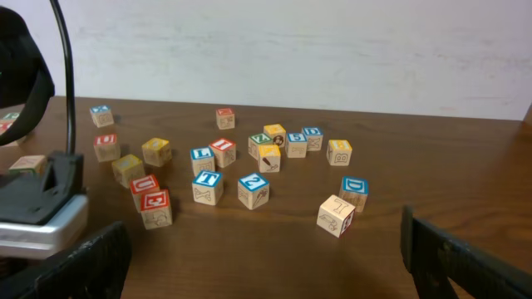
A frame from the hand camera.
**How long is a straight line from the fingertips to the cube at pixel <208, 183> in centimetres?**
24.7 centimeters

**Gripper needs to go left or right to reach the pale block at pixel <128, 167>?**
Left

**Would the pale block at pixel <128, 167> remain out ahead of the end effector after it moves 20 centimeters forward? True or false?**
True

